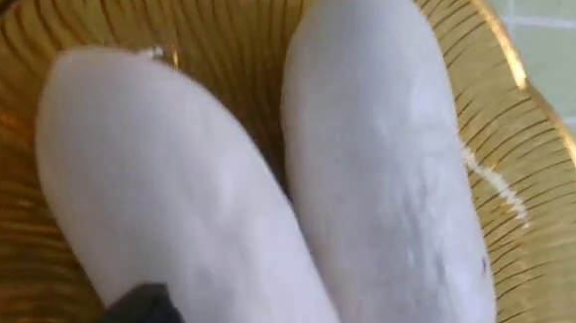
**Question:** Roughly how far is point <328, 3> from point <134, 50> in the actual scene? In centimetres, please. Leave out the unit.
**Answer:** 5

**Question:** Roughly how far is point <16, 209> from point <354, 259> in the actual scene? In centimetres, please. Leave out the unit.
**Answer:** 8

**Question:** Roughly how far is point <506, 140> from point <167, 128> in the actual scene? In centimetres, please. Leave out the unit.
**Answer:** 14

**Question:** Is it the case that point <354, 259> lies farther from the camera than point <506, 140>?
**Answer:** Nope.

**Question:** Camera distance of point <16, 209>? In centimetres, please. Leave out the unit.
**Answer:** 23

**Question:** Tell me if point <328, 3> is nearer to the camera than 10 cm.
**Answer:** Nope.

